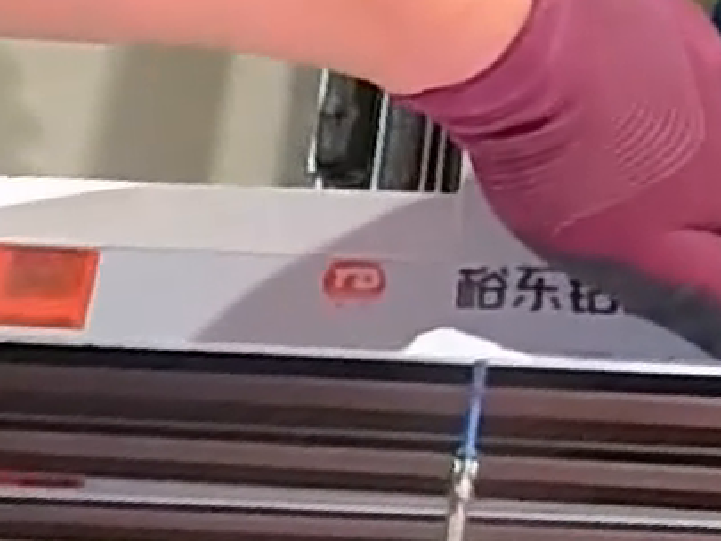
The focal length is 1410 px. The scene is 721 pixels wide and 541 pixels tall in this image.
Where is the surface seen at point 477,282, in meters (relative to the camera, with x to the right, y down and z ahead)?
(0.032, 0.003, 0.387)

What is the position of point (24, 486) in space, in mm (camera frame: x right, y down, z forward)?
(-122, 79, 531)

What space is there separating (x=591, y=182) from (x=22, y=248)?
0.545 feet

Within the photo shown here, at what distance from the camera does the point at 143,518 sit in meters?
0.56

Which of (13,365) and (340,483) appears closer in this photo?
(13,365)

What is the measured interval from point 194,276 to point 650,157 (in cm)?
13.3

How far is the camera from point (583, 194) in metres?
0.36

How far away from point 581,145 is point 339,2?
2.93 inches

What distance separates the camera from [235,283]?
39.8cm

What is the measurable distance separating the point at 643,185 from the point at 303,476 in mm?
203

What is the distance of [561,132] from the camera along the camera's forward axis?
1.162 ft

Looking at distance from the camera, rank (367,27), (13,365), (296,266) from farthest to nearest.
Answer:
(13,365), (296,266), (367,27)

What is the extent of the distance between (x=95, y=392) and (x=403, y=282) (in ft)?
0.39

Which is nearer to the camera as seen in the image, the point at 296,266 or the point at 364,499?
the point at 296,266

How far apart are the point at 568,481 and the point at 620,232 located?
15.3 cm

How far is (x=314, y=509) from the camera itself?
1.708 feet

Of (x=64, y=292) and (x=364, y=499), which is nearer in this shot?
(x=64, y=292)

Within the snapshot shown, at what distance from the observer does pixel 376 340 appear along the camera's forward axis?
387 millimetres

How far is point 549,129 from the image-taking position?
1.167 feet

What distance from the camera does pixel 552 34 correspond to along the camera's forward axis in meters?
0.34

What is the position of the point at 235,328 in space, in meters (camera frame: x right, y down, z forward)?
(-0.034, 0.016, 0.392)

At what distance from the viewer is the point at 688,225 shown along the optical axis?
1.165ft

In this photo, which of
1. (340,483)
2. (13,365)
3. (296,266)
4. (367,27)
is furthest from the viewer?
(340,483)
